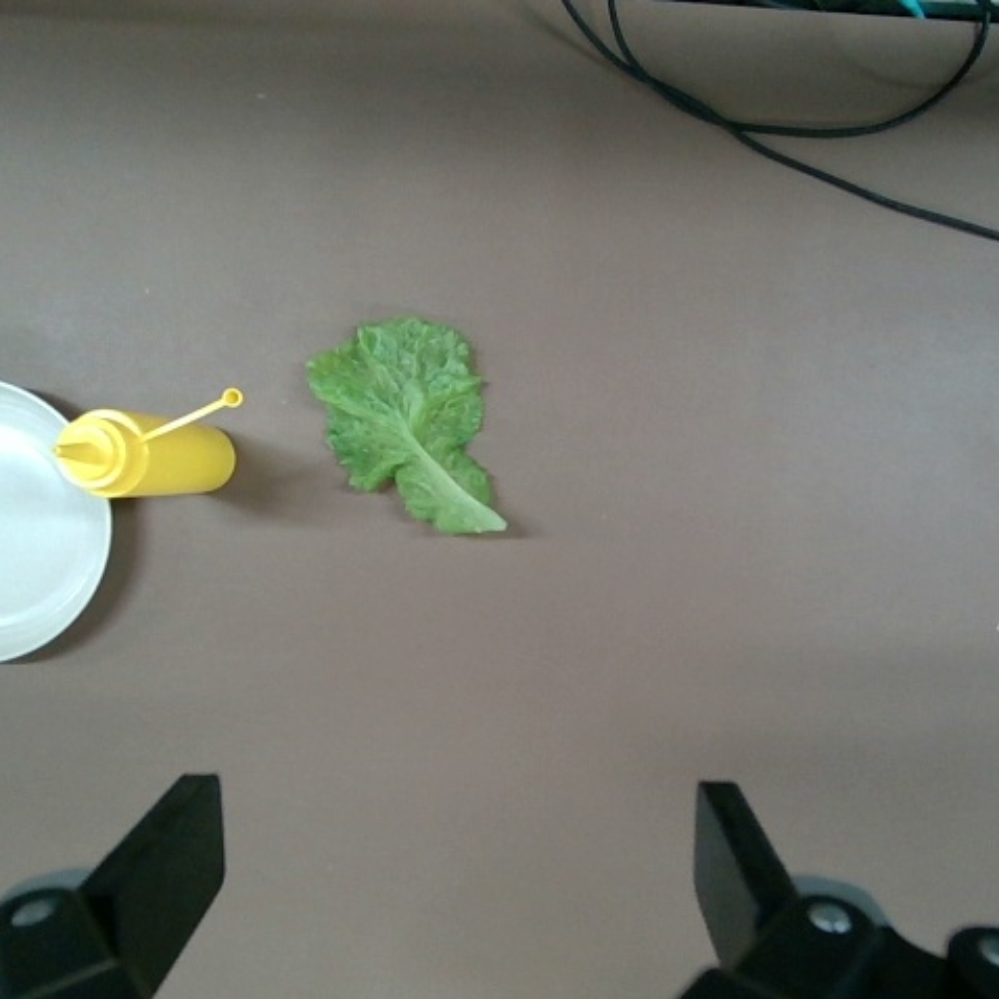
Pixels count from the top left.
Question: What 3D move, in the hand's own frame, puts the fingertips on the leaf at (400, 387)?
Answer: Go 6.7 centimeters left, 9.4 centimeters up and 40.3 centimeters forward.

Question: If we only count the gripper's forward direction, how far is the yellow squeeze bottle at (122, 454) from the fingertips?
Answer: 26.8 centimeters forward.

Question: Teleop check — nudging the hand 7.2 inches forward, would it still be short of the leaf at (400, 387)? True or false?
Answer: true

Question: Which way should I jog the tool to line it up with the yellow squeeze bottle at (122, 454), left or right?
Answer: Pretty sure it's left.

